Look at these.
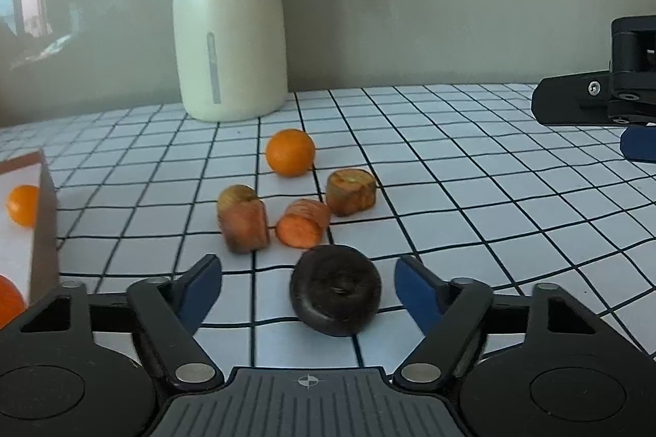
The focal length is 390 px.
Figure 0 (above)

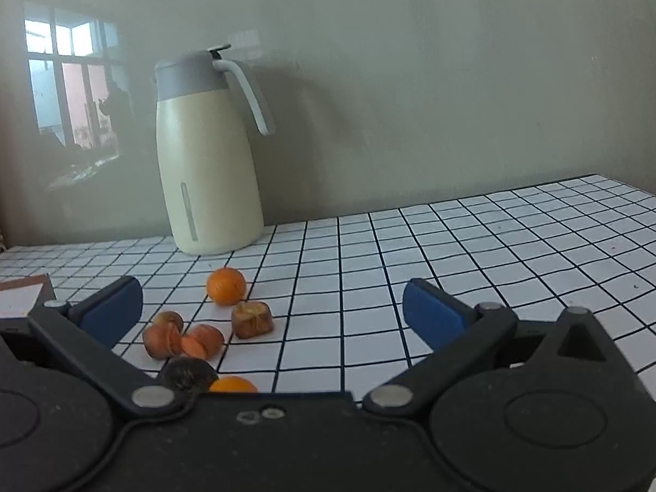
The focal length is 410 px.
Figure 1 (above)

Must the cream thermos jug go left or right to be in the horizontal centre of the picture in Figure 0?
right
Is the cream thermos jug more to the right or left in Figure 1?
left
